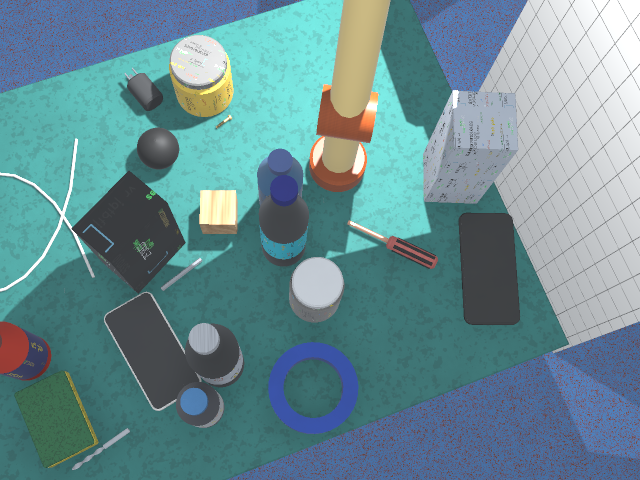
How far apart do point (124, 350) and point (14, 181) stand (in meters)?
0.29

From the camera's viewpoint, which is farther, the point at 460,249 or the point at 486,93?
the point at 460,249

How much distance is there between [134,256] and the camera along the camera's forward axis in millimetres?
892

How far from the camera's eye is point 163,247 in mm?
960

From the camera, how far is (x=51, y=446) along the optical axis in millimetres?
922

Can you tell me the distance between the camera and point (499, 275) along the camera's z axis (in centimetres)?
102.7

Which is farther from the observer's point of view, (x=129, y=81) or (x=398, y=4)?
(x=398, y=4)

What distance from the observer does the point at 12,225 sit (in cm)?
102.2

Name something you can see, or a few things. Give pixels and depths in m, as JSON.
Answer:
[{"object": "screwdriver", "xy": [403, 248], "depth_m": 1.020}, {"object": "charger", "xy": [144, 91], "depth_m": 1.050}]

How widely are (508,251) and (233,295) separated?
0.38 m

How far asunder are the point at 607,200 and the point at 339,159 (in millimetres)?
674

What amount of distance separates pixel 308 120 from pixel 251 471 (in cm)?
103.1

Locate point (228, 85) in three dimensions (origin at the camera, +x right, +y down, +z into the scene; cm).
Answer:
(-12.5, -21.1, 103.4)

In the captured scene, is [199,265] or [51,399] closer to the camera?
[51,399]

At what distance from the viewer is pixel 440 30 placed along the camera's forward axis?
2.15 metres

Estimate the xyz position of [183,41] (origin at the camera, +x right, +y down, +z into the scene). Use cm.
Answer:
(-18.1, -26.3, 100.3)

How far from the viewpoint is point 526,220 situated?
1798mm

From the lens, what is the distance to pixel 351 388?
37.84 inches
